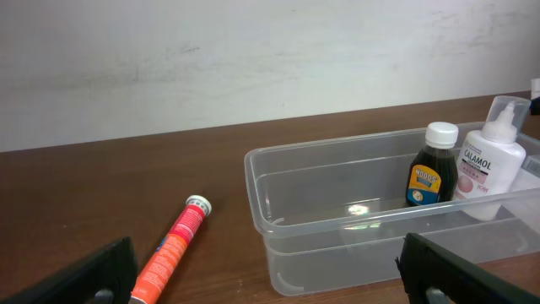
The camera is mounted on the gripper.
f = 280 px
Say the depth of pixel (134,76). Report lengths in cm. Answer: about 55.5 cm
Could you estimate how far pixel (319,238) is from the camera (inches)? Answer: about 8.6 in
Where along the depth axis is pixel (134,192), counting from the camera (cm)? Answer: about 42.5 cm
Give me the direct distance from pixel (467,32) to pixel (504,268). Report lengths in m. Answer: about 0.574 m
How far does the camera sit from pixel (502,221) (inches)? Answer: about 9.9 in
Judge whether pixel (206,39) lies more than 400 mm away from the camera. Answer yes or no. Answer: yes
